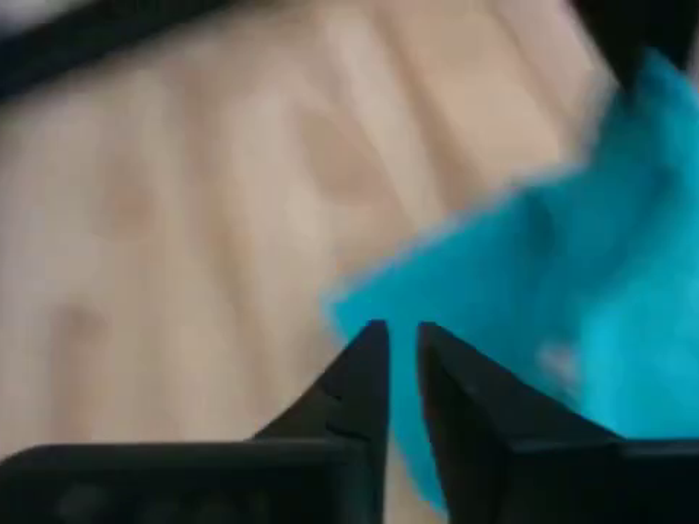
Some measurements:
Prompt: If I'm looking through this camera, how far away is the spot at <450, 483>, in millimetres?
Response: In this image, the depth of the spot at <450, 483> is roughly 81mm.

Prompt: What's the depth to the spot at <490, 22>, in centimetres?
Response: The spot at <490, 22> appears at a camera distance of 27.8cm.

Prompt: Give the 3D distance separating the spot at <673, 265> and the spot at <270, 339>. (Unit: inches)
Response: The Euclidean distance from the spot at <673, 265> to the spot at <270, 339> measures 6.7in.

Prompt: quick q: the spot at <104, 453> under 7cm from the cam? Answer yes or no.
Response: Yes.

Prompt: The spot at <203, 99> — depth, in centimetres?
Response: The depth of the spot at <203, 99> is 31.0cm.

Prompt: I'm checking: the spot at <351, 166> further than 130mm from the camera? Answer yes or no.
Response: Yes.

